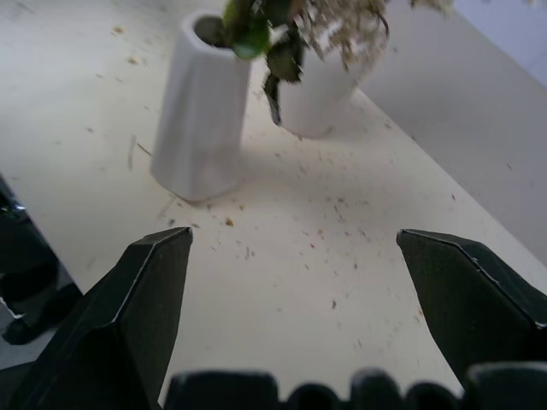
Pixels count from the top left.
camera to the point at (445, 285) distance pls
82 millimetres.

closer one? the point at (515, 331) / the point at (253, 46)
The point at (515, 331).

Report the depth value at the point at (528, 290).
64 millimetres.

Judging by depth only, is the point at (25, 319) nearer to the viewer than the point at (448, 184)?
Nope.

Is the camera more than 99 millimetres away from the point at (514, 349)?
Nope.

